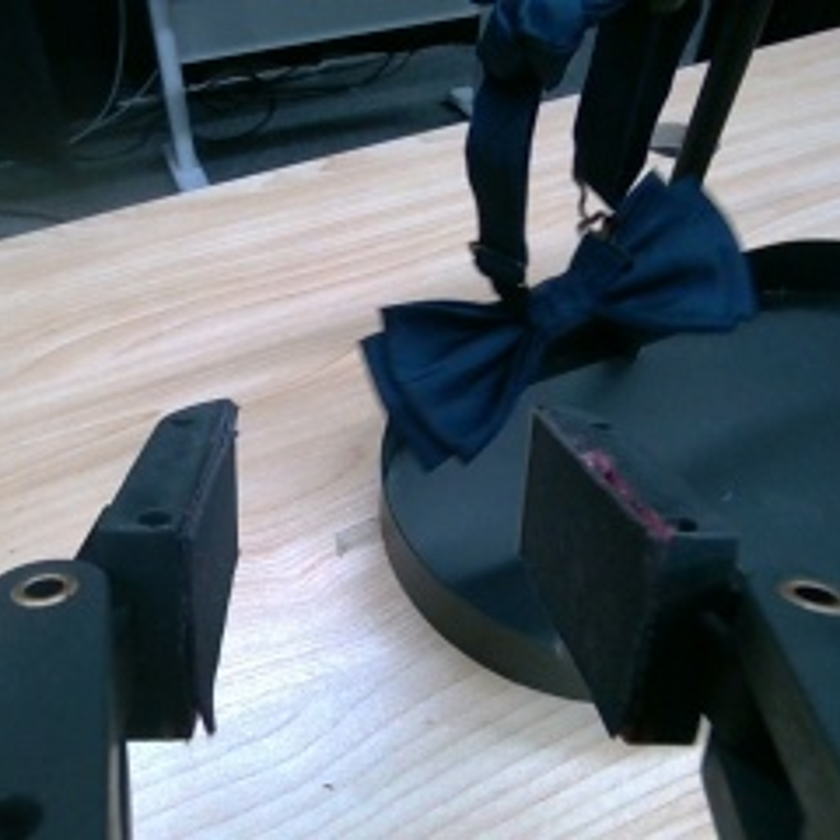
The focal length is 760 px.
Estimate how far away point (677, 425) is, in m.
0.320
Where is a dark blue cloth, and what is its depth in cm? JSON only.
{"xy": [656, 278], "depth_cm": 22.0}
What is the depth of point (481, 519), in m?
0.292
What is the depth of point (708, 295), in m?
0.219
